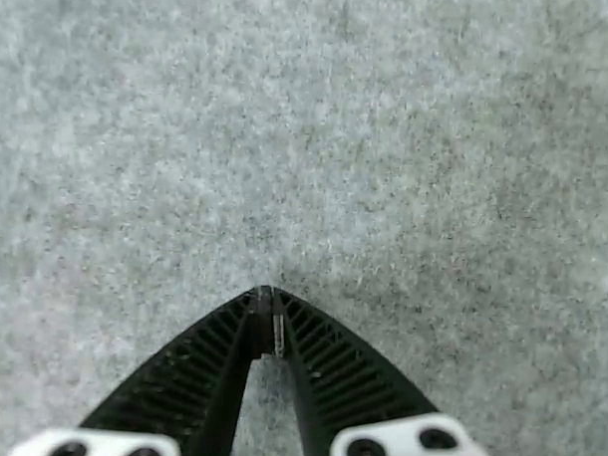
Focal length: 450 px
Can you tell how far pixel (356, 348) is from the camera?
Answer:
9.9 cm.
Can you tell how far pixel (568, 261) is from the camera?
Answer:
13.5 cm.
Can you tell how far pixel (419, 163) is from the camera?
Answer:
13.7 cm.
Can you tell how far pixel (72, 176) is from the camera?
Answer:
13.7 cm.
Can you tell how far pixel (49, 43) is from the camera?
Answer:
14.0 cm.
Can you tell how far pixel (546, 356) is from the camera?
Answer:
13.3 cm.
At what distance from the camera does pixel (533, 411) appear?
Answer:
13.1 cm.
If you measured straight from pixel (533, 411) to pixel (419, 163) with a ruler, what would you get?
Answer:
7.8 cm.
